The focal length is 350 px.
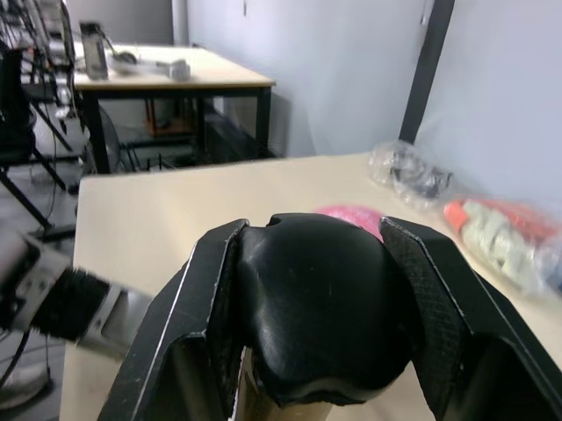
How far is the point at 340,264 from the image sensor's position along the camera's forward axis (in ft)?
0.243

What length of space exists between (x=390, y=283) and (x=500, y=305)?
2.1 centimetres

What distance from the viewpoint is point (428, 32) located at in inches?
36.83

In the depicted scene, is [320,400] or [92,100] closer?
[320,400]

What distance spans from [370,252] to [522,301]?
0.544 m

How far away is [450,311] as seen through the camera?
0.061m

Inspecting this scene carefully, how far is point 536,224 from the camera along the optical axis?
578mm

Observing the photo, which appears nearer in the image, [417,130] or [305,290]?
[305,290]

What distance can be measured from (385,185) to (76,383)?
2.169ft

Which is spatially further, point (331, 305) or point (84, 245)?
point (84, 245)

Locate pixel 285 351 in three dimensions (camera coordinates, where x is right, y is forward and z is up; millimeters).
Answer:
(1, 62, -26)

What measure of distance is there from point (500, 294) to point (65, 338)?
13.04 inches

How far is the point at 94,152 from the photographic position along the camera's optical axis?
1445 mm

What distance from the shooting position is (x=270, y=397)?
63mm

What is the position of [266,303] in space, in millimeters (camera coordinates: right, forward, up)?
(-3, 66, -19)

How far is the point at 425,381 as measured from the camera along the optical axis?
70 mm

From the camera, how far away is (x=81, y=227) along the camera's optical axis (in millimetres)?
587

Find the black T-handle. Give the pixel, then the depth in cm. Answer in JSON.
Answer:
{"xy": [316, 307], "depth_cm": 6.7}
